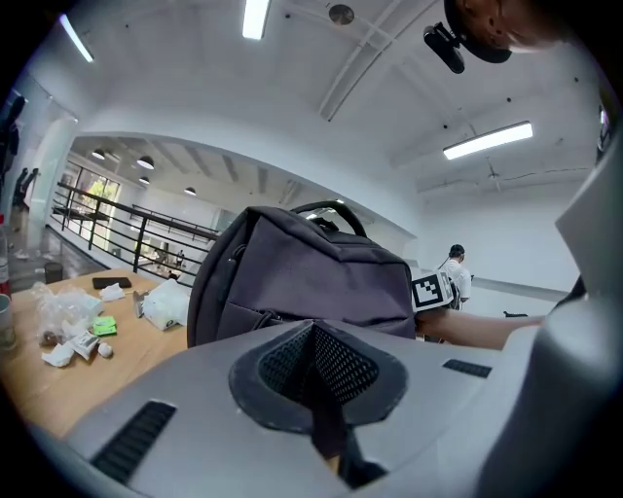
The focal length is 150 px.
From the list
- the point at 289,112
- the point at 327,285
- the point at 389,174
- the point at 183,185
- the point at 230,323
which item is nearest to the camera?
the point at 230,323

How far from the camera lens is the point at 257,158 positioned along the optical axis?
1822 millimetres

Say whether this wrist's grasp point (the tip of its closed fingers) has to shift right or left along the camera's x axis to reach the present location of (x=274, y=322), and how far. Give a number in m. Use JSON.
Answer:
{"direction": "left", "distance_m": 0.037}

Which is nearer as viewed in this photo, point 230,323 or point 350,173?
point 230,323

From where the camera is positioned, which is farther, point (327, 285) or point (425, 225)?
point (425, 225)

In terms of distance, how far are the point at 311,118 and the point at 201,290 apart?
2896mm

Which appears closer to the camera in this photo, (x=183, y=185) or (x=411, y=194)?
(x=411, y=194)

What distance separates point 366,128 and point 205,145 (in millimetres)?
2591

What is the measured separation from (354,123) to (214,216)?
16.763 ft

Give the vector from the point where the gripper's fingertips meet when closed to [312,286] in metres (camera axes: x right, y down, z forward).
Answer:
(-0.008, -0.013, 0.043)

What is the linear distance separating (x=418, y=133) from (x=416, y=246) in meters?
2.235

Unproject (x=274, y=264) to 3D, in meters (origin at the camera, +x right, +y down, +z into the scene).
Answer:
(-0.037, 0.015, 0.137)

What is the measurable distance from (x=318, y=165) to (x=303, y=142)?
0.452 metres

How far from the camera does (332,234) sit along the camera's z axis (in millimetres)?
249

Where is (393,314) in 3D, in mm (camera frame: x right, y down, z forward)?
(108, 88, 173)

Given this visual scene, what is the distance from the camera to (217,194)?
4461 mm

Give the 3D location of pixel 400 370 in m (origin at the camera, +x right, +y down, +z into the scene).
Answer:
(0.036, 0.050, 0.045)

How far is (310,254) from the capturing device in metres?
0.180

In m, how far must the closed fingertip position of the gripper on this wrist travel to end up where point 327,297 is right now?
0.045

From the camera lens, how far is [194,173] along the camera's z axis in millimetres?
4050

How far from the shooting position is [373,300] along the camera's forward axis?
0.181m

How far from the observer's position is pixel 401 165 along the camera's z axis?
7.707 feet

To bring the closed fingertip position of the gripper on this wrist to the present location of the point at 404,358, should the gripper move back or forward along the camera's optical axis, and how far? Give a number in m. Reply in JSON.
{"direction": "back", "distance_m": 0.058}

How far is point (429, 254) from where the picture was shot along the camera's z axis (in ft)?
8.704

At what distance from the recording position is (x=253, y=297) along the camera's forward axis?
0.109 metres

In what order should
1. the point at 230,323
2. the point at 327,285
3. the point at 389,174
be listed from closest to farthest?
the point at 230,323, the point at 327,285, the point at 389,174

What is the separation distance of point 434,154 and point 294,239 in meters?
3.042
